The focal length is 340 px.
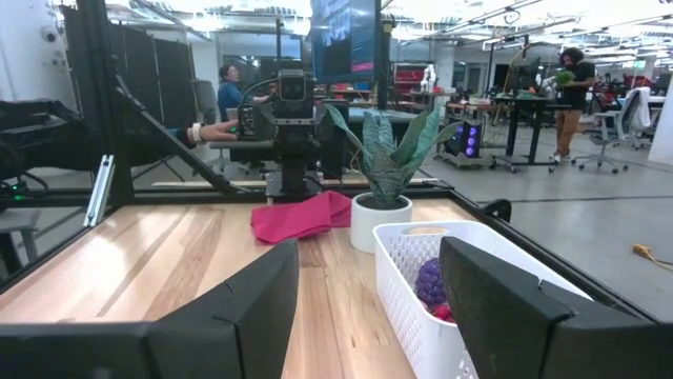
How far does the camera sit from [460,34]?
5.009 metres

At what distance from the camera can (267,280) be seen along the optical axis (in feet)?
0.245

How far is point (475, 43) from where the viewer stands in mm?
5017

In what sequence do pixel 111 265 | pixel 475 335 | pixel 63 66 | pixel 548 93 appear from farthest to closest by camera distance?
pixel 548 93 → pixel 63 66 → pixel 111 265 → pixel 475 335

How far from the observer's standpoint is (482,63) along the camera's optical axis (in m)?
5.089

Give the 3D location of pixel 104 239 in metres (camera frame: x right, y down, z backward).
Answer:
(-0.387, 0.080, -0.562)

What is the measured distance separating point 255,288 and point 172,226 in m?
0.620

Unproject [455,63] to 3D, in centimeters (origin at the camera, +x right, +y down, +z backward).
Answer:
(177.1, -190.9, -508.3)

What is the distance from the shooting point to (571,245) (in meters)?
2.542

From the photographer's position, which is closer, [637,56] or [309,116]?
[309,116]

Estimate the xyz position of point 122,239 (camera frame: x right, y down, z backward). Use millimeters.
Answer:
(-361, 81, -568)

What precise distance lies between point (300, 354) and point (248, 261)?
20.4 centimetres

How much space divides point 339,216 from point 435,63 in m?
5.094

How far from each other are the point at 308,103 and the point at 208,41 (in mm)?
4817

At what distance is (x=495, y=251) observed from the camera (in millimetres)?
404

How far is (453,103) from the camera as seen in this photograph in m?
5.095

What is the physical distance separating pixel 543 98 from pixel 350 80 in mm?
4267

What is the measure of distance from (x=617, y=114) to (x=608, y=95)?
384mm

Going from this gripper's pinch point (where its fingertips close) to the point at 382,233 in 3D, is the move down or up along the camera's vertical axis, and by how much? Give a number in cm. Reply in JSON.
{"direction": "down", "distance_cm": 3.3}

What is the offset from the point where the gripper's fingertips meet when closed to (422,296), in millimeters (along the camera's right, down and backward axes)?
(87, 103, -284)

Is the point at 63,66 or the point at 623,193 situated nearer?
the point at 63,66

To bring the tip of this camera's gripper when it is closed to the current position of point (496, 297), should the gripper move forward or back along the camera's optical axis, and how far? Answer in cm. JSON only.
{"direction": "back", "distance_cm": 3.5}

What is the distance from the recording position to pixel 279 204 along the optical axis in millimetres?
741

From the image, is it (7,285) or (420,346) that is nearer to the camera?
(420,346)

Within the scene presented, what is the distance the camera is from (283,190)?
0.764m

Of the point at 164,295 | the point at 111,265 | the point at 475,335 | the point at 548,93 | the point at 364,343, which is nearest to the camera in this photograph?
the point at 475,335

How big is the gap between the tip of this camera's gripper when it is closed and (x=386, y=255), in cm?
25.5
